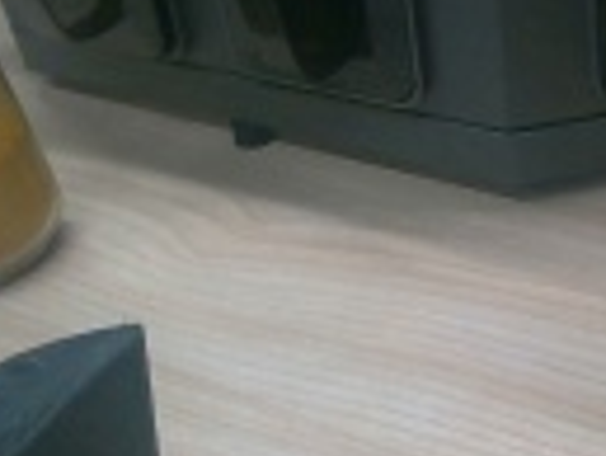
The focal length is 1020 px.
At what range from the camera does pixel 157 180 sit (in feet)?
1.420

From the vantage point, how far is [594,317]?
0.301m

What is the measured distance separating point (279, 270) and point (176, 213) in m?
0.065

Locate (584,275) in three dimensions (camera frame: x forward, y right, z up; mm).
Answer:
(321, 91, -15)

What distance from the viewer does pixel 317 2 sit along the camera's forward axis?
35.1cm

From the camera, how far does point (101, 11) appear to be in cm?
44.8

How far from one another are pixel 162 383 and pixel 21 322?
0.071m

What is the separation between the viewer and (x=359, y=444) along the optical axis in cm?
27.7

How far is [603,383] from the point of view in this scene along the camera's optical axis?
27.5 cm

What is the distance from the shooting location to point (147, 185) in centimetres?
43.2

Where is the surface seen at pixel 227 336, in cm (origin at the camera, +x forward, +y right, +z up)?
(33.3, -2.2, -3.4)

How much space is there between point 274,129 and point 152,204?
0.194ft

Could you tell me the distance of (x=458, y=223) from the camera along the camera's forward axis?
0.362 metres

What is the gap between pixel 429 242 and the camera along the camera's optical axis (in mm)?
355

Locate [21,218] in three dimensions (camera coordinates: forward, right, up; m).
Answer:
(0.380, -0.092, 0.002)
